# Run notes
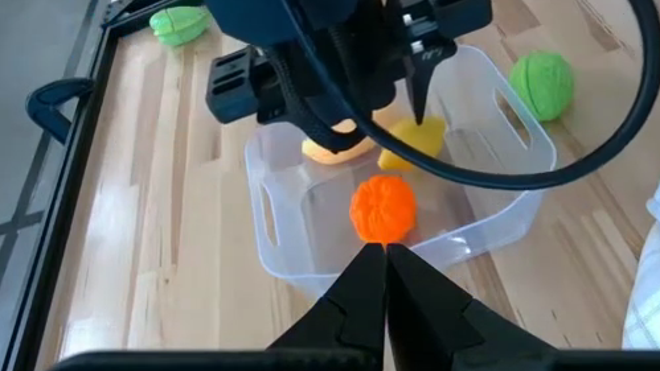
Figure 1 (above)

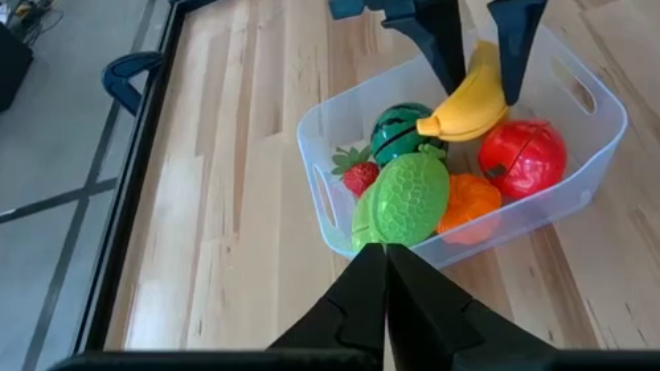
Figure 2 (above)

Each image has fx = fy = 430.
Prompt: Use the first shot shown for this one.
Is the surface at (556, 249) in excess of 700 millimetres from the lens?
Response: no

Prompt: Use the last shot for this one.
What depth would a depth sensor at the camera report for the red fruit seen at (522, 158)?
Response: roughly 284 millimetres

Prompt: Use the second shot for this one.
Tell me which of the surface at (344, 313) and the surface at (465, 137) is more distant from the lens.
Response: the surface at (465, 137)

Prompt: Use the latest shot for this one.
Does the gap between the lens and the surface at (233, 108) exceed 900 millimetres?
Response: no

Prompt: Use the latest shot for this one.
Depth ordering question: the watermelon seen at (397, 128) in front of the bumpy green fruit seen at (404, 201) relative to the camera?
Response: no

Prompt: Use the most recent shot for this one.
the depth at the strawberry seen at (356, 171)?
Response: roughly 360 millimetres

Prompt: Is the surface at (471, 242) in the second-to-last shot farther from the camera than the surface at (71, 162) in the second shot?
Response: no

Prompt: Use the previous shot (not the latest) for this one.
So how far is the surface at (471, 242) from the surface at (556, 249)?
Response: roughly 57 millimetres

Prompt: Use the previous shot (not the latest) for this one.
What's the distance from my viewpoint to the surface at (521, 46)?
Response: roughly 408 millimetres

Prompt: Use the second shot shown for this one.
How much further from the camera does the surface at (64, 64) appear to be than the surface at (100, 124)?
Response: roughly 608 millimetres

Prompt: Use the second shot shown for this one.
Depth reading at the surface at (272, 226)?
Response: roughly 411 millimetres

